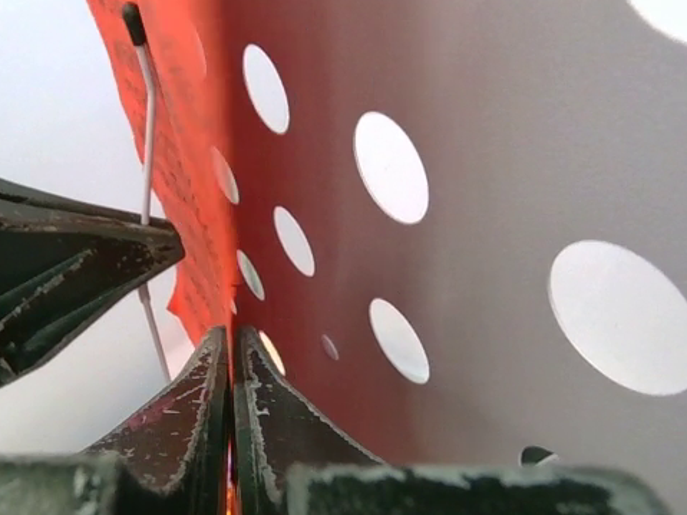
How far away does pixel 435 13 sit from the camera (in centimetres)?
8.3

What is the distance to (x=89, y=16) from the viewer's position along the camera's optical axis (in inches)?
26.81

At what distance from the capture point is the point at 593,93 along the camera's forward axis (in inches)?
2.74

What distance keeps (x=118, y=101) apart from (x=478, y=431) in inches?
28.88

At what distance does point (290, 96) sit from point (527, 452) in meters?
0.078

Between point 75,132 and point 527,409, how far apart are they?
0.720 metres

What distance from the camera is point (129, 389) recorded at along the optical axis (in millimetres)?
894

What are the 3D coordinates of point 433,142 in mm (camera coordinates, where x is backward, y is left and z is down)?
(-94, -13, -17)

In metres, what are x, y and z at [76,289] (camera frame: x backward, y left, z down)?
(-0.213, 0.096, 0.011)

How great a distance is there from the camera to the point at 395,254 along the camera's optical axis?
0.116m

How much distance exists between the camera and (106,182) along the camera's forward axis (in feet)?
2.506

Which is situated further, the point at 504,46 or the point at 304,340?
the point at 304,340

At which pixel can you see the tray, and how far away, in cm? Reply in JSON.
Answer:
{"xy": [501, 191], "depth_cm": 8.7}

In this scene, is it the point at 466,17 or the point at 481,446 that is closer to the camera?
the point at 466,17

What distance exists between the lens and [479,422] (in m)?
0.116

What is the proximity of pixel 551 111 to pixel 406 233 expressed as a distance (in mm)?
40

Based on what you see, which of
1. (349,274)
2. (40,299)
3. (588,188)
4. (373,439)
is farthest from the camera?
(40,299)

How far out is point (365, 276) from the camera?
0.425ft
